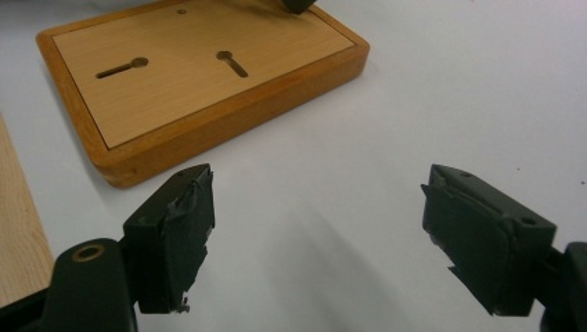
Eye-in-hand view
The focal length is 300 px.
| nearer of the surface at (x=578, y=168) and the surface at (x=382, y=291) | surface at (x=382, y=291) |
| camera range to the surface at (x=273, y=50) (mm) | 184 |
| camera depth of the surface at (x=262, y=307) (mm) | 120 |
| lens-to-surface at (x=201, y=29) distance (mm) | 192 |
| further back: the surface at (x=241, y=201) or the surface at (x=481, y=284) | surface at (x=241, y=201) |
| direct distance the surface at (x=481, y=284)–the surface at (x=578, y=168) (mm) | 160 |
